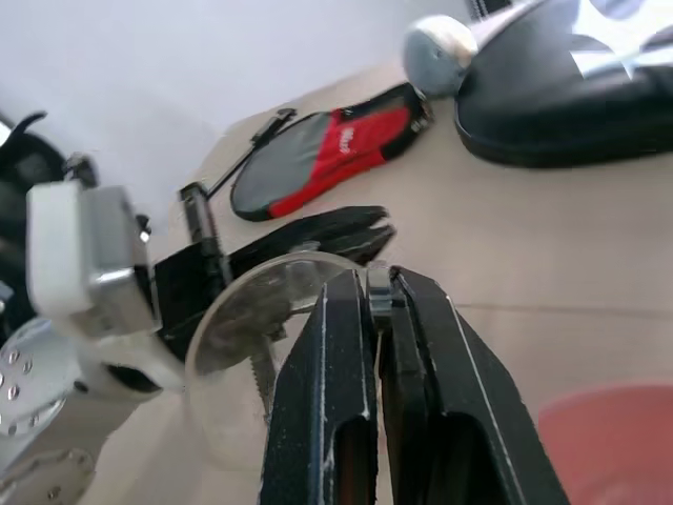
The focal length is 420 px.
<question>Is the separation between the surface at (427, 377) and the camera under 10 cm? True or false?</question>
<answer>true</answer>
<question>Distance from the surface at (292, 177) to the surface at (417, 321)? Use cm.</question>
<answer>38.6 cm</answer>
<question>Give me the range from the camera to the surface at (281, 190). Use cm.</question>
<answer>43.7 cm</answer>
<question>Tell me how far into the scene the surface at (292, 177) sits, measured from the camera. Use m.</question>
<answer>0.442 m</answer>
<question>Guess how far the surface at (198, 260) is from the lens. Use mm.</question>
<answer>169 mm</answer>
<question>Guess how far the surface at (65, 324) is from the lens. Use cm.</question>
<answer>13.3 cm</answer>
